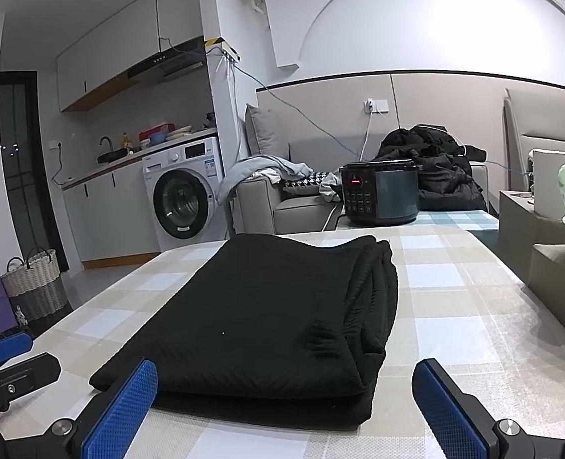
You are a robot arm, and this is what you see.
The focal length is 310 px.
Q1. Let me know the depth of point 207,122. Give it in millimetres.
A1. 2287

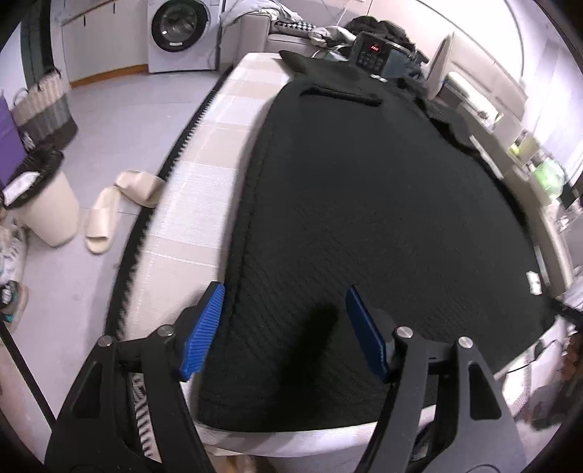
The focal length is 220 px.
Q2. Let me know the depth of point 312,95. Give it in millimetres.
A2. 307

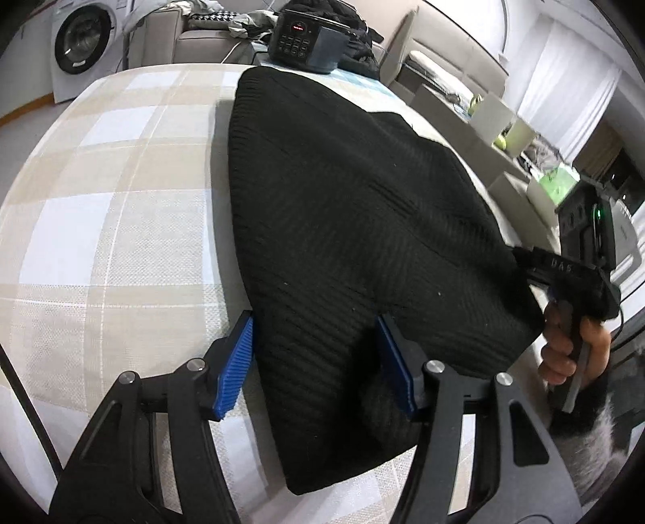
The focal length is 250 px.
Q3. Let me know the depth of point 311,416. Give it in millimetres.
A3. 100

